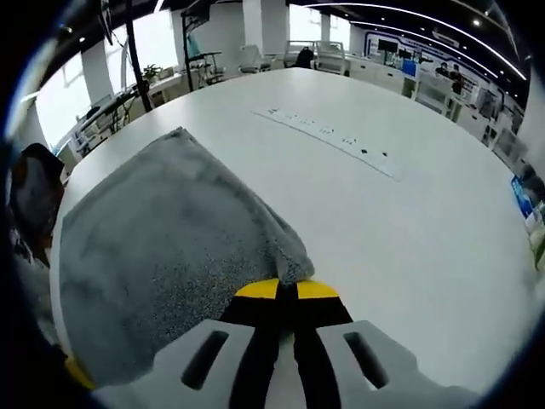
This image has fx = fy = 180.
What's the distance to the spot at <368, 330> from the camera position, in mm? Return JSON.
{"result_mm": 52}
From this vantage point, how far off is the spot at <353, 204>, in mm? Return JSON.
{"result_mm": 170}
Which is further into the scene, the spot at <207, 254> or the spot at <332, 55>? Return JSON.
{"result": "spot at <332, 55>"}
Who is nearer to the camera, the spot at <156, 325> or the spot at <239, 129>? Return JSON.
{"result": "spot at <156, 325>"}
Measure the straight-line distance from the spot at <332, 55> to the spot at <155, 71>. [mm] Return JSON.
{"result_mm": 2740}
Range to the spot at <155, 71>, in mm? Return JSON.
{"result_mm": 1778}
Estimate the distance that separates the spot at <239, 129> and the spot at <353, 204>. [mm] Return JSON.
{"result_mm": 220}
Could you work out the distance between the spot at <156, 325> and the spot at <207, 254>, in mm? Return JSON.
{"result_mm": 78}
